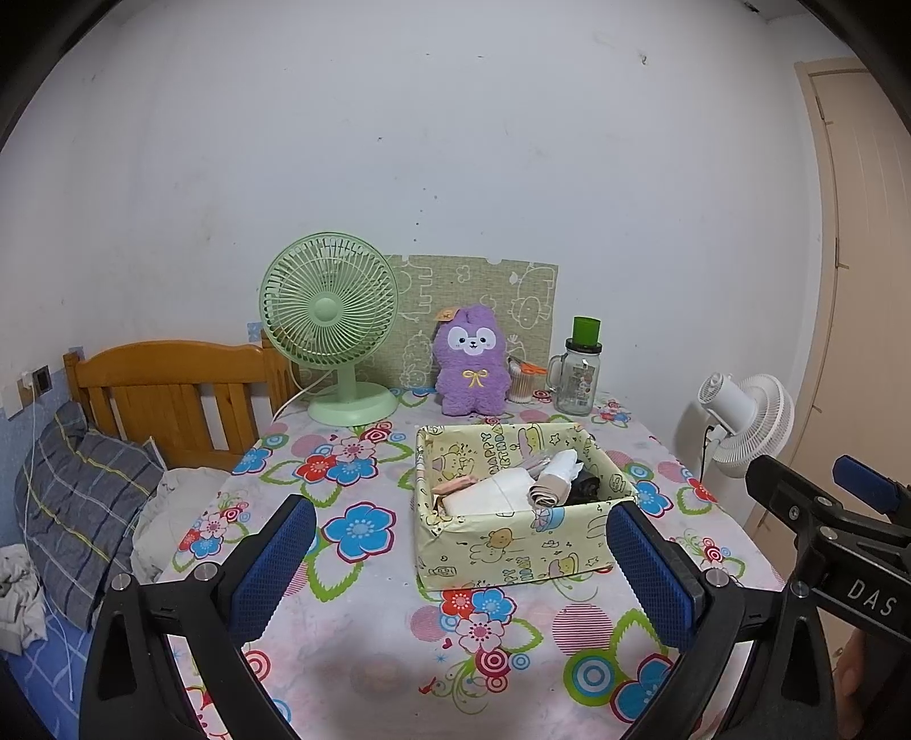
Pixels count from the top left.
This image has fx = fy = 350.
**Question:** In pixel coordinates, is x of the green fan at (331, 319) minus x of the purple plush toy at (471, 362) positive or negative?
**Answer:** negative

**Question:** To shrink the gap between the green fan at (331, 319) and the purple plush toy at (471, 362), which way in the picture should the green fan at (331, 319) be slid, left or right?
**Answer:** right

